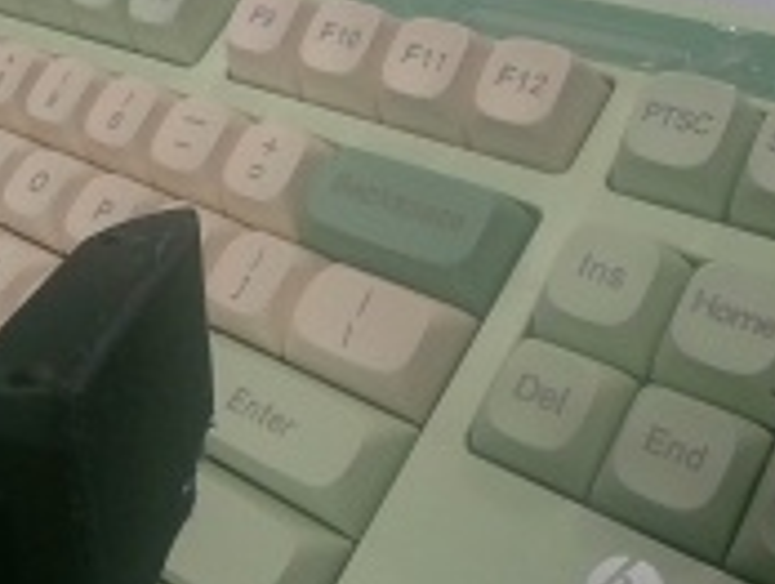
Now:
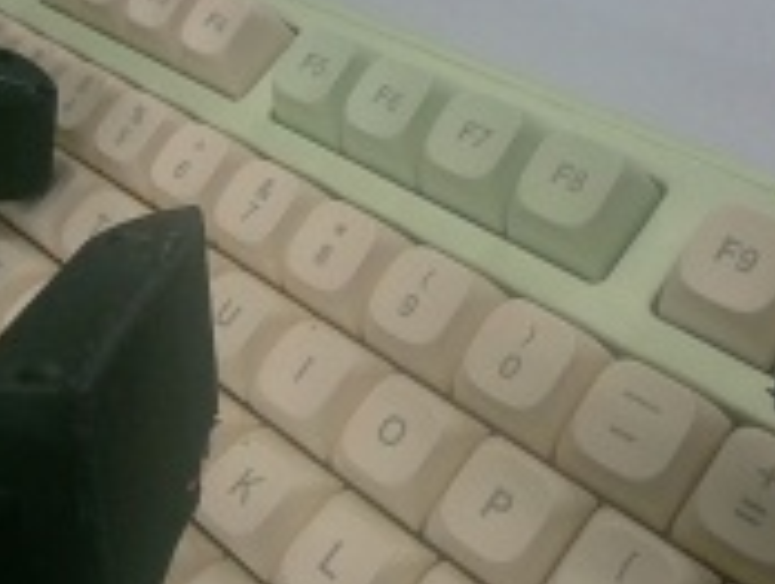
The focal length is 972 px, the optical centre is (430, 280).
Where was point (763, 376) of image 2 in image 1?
[292, 100]
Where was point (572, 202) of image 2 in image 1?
[165, 8]
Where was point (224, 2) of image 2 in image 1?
out of view
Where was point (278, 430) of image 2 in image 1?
out of view
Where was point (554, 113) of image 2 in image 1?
out of view
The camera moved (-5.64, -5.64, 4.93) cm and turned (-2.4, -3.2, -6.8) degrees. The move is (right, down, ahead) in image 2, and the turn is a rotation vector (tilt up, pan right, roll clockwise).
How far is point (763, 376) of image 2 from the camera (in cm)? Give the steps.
Same point in image 1: (292, 100)
Lens distortion: small
Corrected for the turn = (292, 100) rotated by (2.4, 3.2, 6.8) degrees = (371, 47)
Parallax in x = 371 - 763 = -392 px
Pixels from centre = 371 - 430 = -59 px
Depth = (focal length · move right - pixels from centre · move ahead) / parallax = (972 · (-5.64) - (-59) · 4.93) / (-392) = (-5482.08 - (-290.87)) / (-392) = -5191.21 / (-392) = 13.2 cm
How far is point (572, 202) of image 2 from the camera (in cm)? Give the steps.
Same point in image 1: (165, 8)
Lens distortion: small
Corrected for the turn = (165, 8) rotated by (2.4, 3.2, 6.8) degrees = (256, -59)
Parallax in x = 256 - 572 = -316 px
Pixels from centre = 256 - 430 = -174 px
Depth = (focal length · move right - pixels from centre · move ahead) / parallax = (972 · (-5.64) - (-174) · 4.93) / (-316) = (-5482.08 - (-857.82)) / (-316) = -4624.26 / (-316) = 14.6 cm
